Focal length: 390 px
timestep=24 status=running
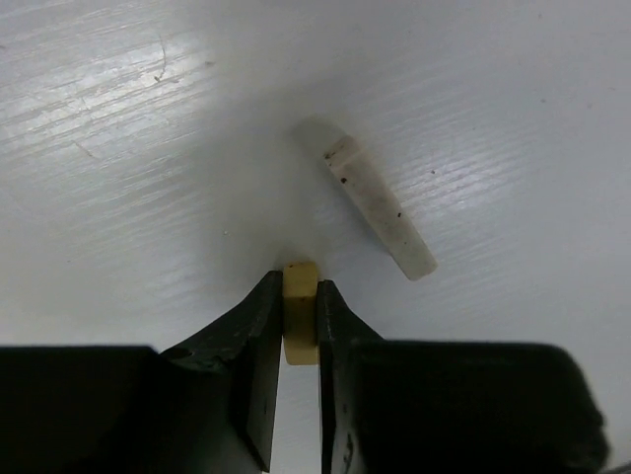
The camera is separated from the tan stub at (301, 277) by 13.8 cm.
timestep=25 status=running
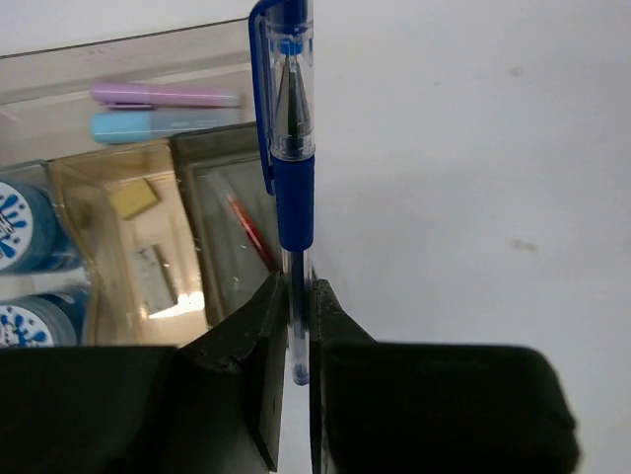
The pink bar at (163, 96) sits 31.0 cm from the camera.
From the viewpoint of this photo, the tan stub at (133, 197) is 31.0 cm away.
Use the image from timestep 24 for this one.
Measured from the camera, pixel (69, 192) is 12.2 cm away.
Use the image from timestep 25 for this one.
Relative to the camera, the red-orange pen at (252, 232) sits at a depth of 33.3 cm.
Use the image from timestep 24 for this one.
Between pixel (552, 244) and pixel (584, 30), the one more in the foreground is pixel (584, 30).
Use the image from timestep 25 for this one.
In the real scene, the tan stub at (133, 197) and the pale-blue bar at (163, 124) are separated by 6.4 cm, point to point.
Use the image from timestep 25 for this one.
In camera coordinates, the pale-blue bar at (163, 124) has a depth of 31.2 cm.
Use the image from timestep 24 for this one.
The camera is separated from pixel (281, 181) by 13.3 cm.
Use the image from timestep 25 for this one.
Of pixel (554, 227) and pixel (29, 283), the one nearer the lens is pixel (29, 283).
